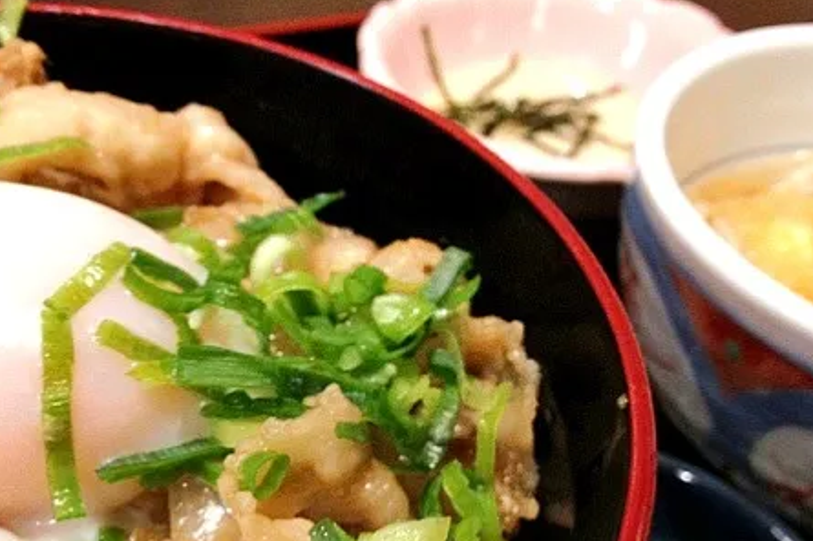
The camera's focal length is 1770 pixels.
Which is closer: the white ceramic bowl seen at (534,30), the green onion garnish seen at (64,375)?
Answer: The green onion garnish
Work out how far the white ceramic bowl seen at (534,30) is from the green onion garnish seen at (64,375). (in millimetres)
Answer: About 287 millimetres
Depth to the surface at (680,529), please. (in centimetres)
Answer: About 29.3 centimetres
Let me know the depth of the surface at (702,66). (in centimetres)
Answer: About 31.1 centimetres
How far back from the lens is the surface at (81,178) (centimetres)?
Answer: About 23.4 centimetres
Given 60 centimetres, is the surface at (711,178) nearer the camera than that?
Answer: Yes
